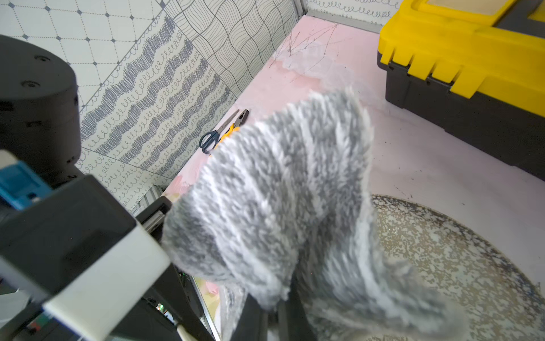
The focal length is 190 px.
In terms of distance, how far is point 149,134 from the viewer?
0.538 metres

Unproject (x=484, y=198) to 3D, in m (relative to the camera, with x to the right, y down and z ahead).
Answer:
(0.323, 0.045, 0.286)

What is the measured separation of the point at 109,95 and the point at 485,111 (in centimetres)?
66.6

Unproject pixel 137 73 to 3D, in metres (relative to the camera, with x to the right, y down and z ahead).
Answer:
(-0.309, -0.204, 0.445)

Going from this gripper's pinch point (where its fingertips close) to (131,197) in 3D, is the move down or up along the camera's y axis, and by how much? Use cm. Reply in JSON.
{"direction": "down", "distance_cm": 4.1}

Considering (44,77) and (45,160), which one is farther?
(45,160)

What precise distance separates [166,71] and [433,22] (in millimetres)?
526

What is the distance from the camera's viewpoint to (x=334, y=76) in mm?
468

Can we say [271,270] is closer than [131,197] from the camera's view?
Yes

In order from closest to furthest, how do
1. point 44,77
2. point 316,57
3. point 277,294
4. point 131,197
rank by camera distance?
1. point 277,294
2. point 44,77
3. point 316,57
4. point 131,197

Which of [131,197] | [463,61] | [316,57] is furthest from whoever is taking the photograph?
[131,197]

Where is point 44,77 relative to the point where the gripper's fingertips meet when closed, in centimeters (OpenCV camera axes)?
(-12.1, -9.5, 0.7)

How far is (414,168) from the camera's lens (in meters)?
0.337

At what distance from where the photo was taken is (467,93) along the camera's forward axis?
22.3cm

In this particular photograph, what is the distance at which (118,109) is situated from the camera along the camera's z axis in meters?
0.459

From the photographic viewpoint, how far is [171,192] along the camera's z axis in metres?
0.589

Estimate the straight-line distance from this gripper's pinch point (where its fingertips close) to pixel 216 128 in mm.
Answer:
548

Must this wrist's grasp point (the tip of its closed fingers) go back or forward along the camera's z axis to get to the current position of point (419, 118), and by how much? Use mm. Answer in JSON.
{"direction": "forward", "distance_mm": 263}

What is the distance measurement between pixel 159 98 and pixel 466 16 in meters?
0.588

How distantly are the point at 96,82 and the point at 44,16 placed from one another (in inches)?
4.37

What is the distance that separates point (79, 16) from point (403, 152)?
2.089 ft

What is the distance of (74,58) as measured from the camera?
0.370 meters

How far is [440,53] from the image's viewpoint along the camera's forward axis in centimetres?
22.7

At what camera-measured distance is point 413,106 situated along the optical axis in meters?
0.346

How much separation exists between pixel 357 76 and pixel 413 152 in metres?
0.203

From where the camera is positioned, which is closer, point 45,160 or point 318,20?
point 45,160

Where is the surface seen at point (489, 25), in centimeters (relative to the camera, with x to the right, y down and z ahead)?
(22.6, -13.5, 19.5)
